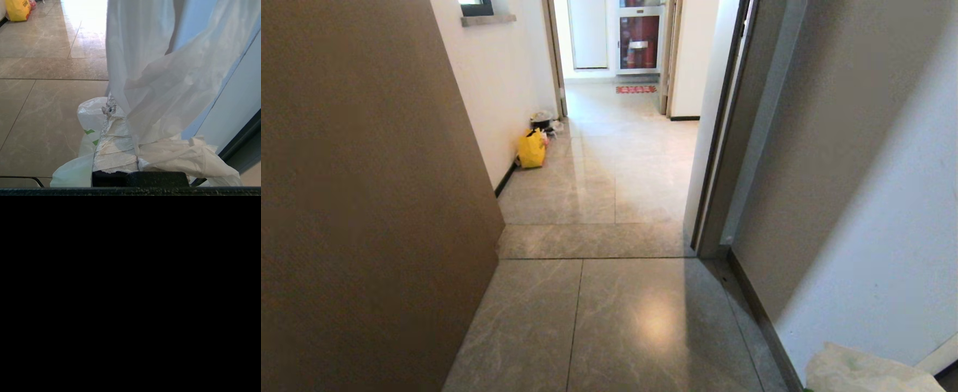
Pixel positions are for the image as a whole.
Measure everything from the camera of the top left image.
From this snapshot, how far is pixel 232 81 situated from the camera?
315mm

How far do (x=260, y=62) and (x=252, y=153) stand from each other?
0.227m

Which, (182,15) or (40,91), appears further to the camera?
(40,91)

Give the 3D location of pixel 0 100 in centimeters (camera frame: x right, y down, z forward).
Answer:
(-75.0, 1.3, 94.7)

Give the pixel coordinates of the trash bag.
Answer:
(162, 81)

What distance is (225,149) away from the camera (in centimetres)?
46.2

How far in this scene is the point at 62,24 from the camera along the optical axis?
167.2 cm

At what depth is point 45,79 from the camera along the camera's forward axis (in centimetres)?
109.9

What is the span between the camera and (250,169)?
1.488ft

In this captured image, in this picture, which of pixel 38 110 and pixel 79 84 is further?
pixel 79 84

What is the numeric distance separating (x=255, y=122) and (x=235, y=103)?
0.067m

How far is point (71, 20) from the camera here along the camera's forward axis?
5.685ft

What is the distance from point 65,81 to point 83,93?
167mm

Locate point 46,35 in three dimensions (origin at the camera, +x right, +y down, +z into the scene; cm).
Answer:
(-74.6, -55.8, 150.5)

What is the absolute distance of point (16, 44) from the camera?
4.489ft

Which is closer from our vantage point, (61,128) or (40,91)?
(61,128)

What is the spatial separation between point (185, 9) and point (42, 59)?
1114 mm

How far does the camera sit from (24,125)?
84.7 centimetres
